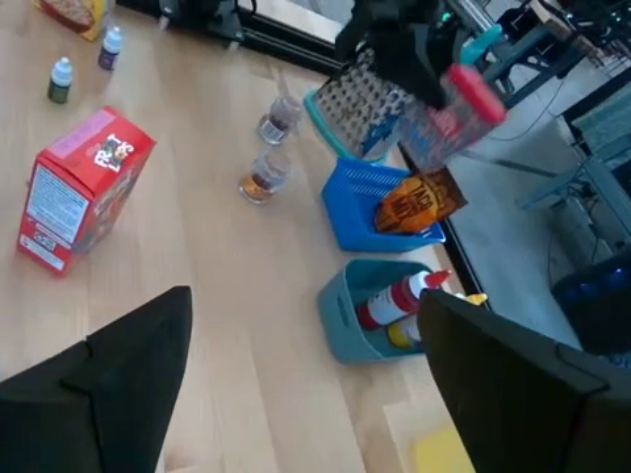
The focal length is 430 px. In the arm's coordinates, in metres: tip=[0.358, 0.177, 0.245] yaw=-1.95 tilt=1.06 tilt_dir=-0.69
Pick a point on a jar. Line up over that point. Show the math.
Jar: pixel (467, 96)
Spot straight below the gripper: (108, 450)
Offset right in the image ≈ 0.211 m
Offset up in the image ≈ 0.275 m
Image right, in the arm's axes = (cos(yaw), sin(yaw)) = (cos(-1.95), sin(-1.95)) = (-0.370, -0.929)
Image up, in the arm's axes = (-sin(yaw), cos(yaw)) = (0.929, -0.370)
Move = offset right × image right + offset up × image up = 0.211 × (-0.370, -0.929) + 0.275 × (0.929, -0.370) = (0.177, -0.298) m
New position = tip + move = (0.358, 0.177) + (0.177, -0.298) = (0.535, -0.121) m
Distance to move = √(0.177² + (-0.298)²) = 0.347 m
Lined up before the move (within 0.02 m)? 0.347 ≥ 0.02, so no
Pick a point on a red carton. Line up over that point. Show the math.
Red carton: pixel (84, 188)
Spot straight below the gripper: (108, 450)
Offset right in the image ≈ -0.064 m
Offset up in the image ≈ 0.122 m
Image right, in the arm's axes = (cos(yaw), sin(yaw)) = (cos(-1.95), sin(-1.95)) = (-0.370, -0.929)
Image up, in the arm's axes = (-sin(yaw), cos(yaw)) = (0.929, -0.370)
Move = offset right × image right + offset up × image up = -0.064 × (-0.370, -0.929) + 0.122 × (0.929, -0.370) = (0.137, 0.014) m
New position = tip + move = (0.358, 0.177) + (0.137, 0.014) = (0.495, 0.191) m
Distance to move = √(0.137² + 0.014²) = 0.138 m
Lined up before the move (within 0.02 m)? 0.138 ≥ 0.02, so no
